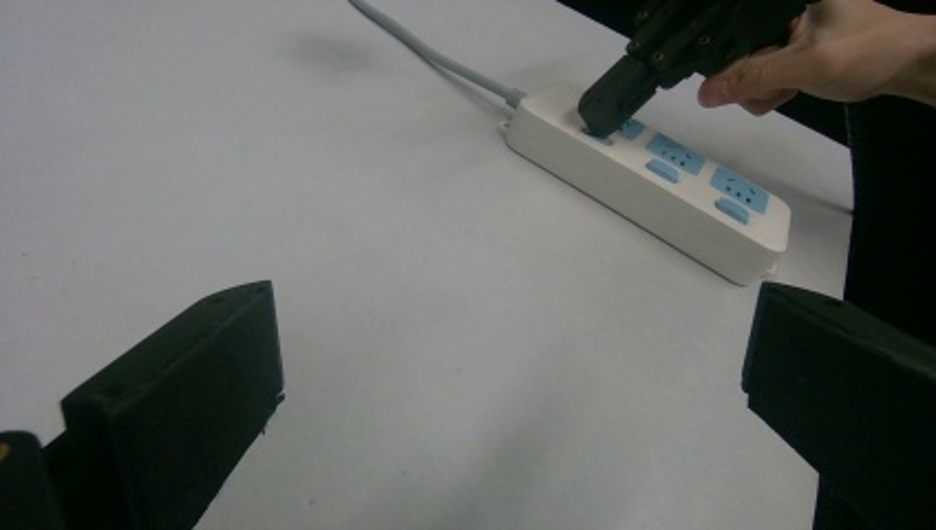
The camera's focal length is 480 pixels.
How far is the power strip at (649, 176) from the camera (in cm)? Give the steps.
True span ≈ 16.3 cm
Endpoints: (523, 100), (780, 255)
Span in the image = √((780 − 523)² + (255 − 100)²) = 300 px
Depth = focal length × true span ÷ span in the image = 480 × 16.3 ÷ 300 = 26.1 cm
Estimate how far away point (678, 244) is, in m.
0.27
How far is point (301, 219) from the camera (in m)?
0.21
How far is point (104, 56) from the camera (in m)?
0.25
